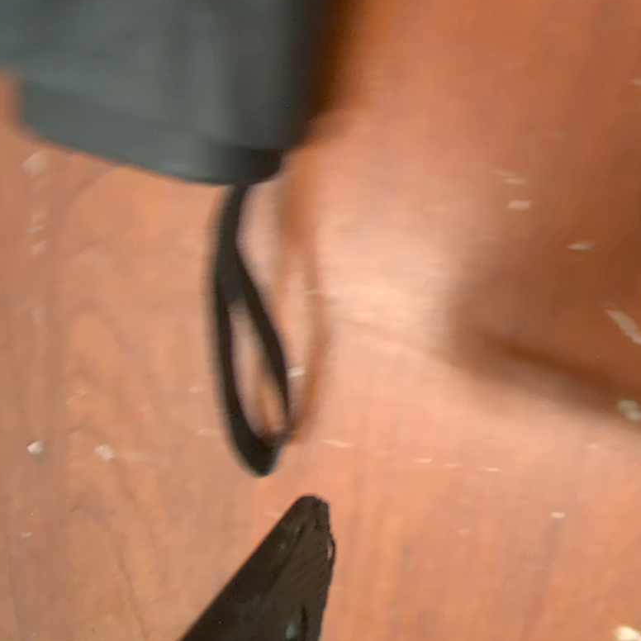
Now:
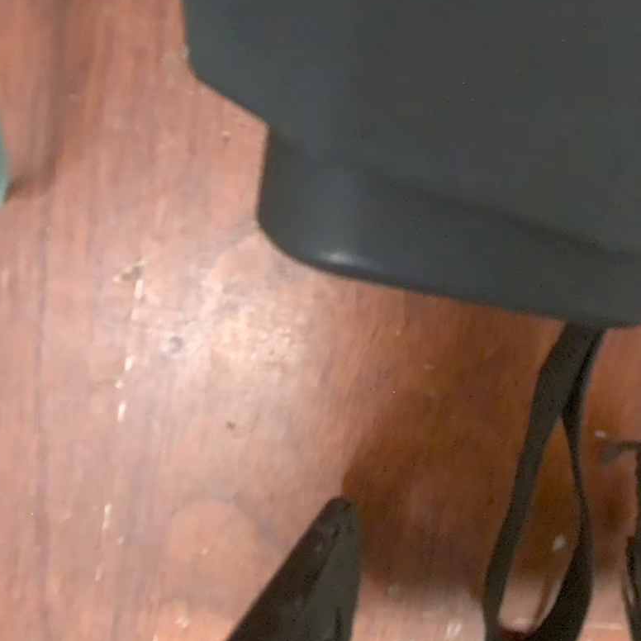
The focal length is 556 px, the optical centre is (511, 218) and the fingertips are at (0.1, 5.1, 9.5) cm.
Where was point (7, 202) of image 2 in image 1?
out of view
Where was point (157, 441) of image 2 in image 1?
[57, 269]
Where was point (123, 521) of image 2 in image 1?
[45, 319]
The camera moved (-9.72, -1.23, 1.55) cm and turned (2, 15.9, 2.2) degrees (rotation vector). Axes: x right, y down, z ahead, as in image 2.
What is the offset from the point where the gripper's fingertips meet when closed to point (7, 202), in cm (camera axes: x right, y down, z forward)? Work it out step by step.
In image 1: out of view, so can't triangulate
Depth ≈ 8.5 cm
Right of the camera = (x − centre x) × depth ÷ focal length = (7 − 511) × 8.5 ÷ 556 = -7.7 cm
Down from the camera = (y − centre y) × depth ÷ focal length = (202 − 218) × 8.5 ÷ 556 = -0.2 cm
From the fingertips = (right, down, depth) − fingertips = (-7.7, -0.2, 8.5) − (0.1, 5.1, 9.5) = (-7.8, -5.3, -1.0) cm
Would closing now pinch that exact spot? no
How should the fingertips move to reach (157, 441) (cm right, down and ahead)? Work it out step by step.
In image 1: (57, 269)
Lens distortion: small
With the camera's turn undone = (57, 269) rotated by (-2, -15.9, -2.2) degrees = (-287, 338)
Disparity in x = -287 − 157 = -444 px
Pixels from centre = -287 − 511 = -798 px
Depth = (focal length × move right − pixels from centre × move ahead) ÷ disparity = (556 × (-9.72) − (-798) × 1.55) ÷ (-444) = (-5404.32 − (-1236.9)) ÷ (-444) = -4167.42 ÷ (-444) = 9.4 cm
Right of the camera ≈ -6.0 cm
Down from the camera ≈ 3.5 cm
From the fingertips = (right, down, depth) − fingertips = (-6.0, 3.5, 9.4) − (0.1, 5.1, 9.5) = (-6.1, -1.6, -0.1) cm
Would closing now pinch that exact spot? no
